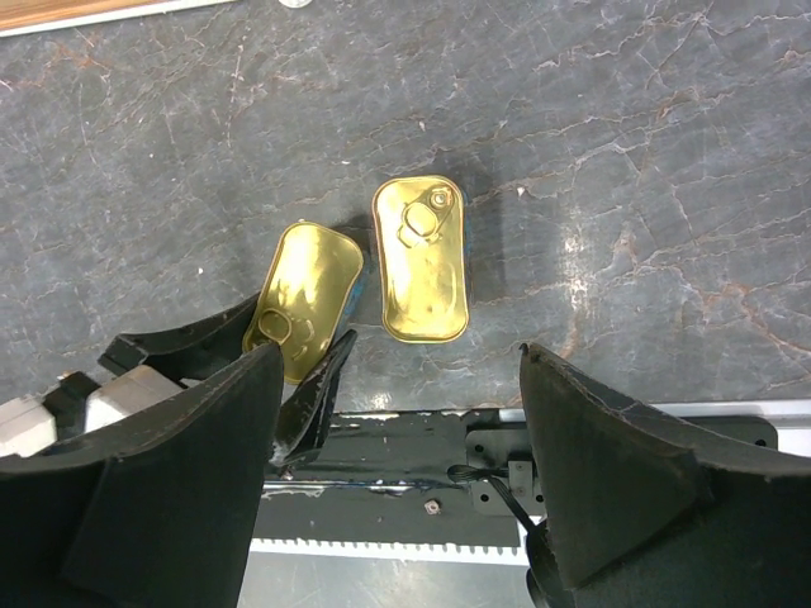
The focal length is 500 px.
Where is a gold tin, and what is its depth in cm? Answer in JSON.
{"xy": [418, 212], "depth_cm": 29.6}
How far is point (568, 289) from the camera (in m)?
0.333
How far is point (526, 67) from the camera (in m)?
0.311
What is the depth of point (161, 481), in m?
0.074
